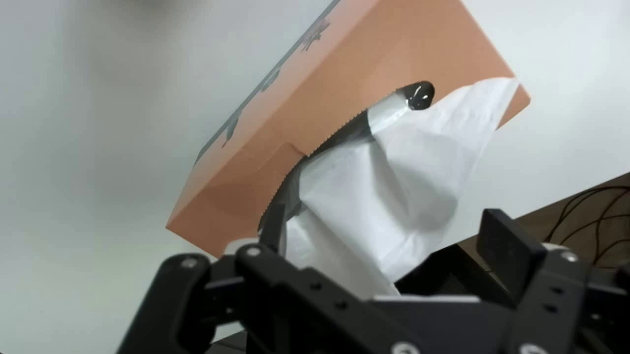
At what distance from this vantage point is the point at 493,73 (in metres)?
0.214

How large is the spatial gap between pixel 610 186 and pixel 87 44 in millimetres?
1659

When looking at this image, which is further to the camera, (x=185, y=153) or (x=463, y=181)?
(x=185, y=153)

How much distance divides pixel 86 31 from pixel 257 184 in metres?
0.205

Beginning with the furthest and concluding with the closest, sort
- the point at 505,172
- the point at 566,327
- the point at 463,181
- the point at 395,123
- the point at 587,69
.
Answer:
the point at 505,172
the point at 587,69
the point at 395,123
the point at 463,181
the point at 566,327

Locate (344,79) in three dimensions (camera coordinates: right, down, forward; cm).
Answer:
(1.6, -5.8, 21.0)

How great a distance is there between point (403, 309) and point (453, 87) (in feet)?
0.537

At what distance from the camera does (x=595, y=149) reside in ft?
1.290

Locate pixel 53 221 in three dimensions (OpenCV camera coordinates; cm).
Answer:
(-28.6, 4.6, 39.3)

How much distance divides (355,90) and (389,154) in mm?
56

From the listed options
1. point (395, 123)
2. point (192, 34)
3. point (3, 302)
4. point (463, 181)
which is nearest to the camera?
point (463, 181)

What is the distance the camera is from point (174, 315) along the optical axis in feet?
0.282

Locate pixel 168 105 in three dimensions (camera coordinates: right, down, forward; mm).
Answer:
(-138, -68, 336)

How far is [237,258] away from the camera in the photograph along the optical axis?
112 mm

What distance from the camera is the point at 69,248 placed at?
0.413 m

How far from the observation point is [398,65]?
208 mm

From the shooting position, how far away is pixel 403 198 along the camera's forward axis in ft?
0.574

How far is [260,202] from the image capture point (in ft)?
0.818

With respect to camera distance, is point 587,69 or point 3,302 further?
point 3,302

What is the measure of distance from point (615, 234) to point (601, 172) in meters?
1.398

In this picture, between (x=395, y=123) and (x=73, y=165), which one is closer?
(x=395, y=123)

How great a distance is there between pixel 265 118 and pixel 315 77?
0.130 feet

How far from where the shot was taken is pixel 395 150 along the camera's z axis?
0.176m
